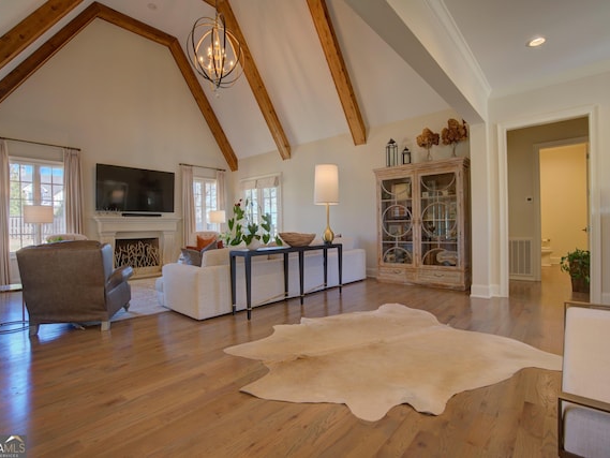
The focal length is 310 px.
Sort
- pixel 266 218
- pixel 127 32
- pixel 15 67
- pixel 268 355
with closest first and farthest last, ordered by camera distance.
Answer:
pixel 268 355 < pixel 266 218 < pixel 15 67 < pixel 127 32

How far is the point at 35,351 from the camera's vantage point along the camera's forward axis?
99.7 inches

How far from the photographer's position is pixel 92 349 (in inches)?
100

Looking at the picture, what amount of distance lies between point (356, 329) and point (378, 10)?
2454 millimetres

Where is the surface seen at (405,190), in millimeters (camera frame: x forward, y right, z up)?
(5111, 1642, 629)

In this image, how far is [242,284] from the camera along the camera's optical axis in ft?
12.0

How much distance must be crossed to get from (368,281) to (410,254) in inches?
34.1

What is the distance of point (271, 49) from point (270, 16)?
1.90ft

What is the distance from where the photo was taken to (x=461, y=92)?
10.5 feet

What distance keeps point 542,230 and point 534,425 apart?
7.52m

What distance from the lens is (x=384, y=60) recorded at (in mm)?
5009

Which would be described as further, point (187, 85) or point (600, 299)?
point (187, 85)

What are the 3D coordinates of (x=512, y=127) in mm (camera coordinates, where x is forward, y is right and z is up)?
(4117, 2720, 1332)

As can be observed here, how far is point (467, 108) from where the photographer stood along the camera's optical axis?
3.70m

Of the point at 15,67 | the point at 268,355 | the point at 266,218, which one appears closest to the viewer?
the point at 268,355

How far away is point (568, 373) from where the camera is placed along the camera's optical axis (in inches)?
41.7

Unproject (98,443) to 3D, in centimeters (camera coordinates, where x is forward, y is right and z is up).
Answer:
(140, -94, -97)

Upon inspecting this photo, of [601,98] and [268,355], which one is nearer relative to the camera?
[268,355]

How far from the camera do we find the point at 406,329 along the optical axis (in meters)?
2.85

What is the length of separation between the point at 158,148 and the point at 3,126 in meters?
2.64

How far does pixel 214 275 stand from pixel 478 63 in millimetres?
3747

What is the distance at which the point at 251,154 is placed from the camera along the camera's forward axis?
27.3ft

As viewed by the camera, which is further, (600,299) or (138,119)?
(138,119)
